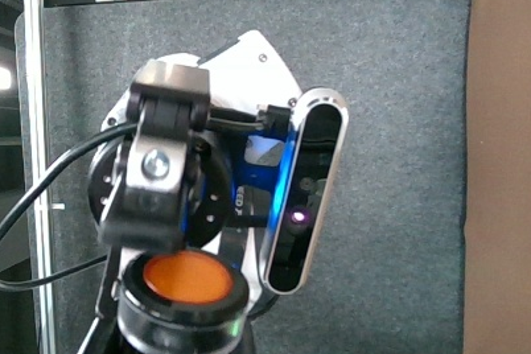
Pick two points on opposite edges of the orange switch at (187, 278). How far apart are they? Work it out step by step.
Real size ≈ 2.5 cm
Opposite edges: (143, 278), (233, 278)
Apparent size = 233 - 143 = 90 px
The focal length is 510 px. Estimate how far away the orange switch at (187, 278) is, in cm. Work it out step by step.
Distance = focal length · real size / apparent size = 510 · 2.5 / 90 = 14.2 cm
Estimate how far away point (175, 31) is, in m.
1.495
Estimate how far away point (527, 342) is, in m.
1.004
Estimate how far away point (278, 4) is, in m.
1.429
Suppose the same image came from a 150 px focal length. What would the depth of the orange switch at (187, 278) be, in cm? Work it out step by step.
Distance = focal length · real size / apparent size = 150 · 2.5 / 90 = 4.2 cm
